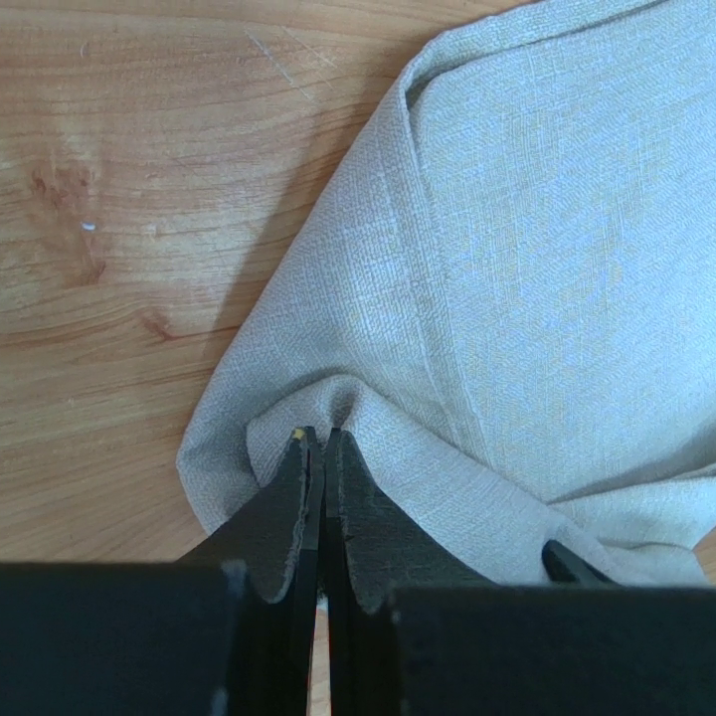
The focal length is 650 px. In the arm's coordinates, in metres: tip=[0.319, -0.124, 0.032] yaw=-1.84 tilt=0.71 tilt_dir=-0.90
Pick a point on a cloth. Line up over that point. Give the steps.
Cloth: pixel (511, 319)
Spot straight below the gripper: (294, 419)
Offset right in the image ~ 0.073 m
Offset up in the image ~ 0.017 m
Image right, in the arm's axes = (cos(yaw), sin(yaw)) = (cos(-1.84), sin(-1.84)) = (-0.266, -0.964)
Image up, in the arm's axes = (-sin(yaw), cos(yaw)) = (0.964, -0.266)
Move = offset right * image right + offset up * image up = 0.073 * (-0.266, -0.964) + 0.017 * (0.964, -0.266) = (-0.003, -0.075) m
Target = tip + move = (0.319, -0.124) + (-0.003, -0.075) = (0.316, -0.199) m
Distance to move = sqrt((-0.003)**2 + (-0.075)**2) = 0.075 m
Lined up before moving (within 0.02 m)? 0.075 >= 0.02, so no
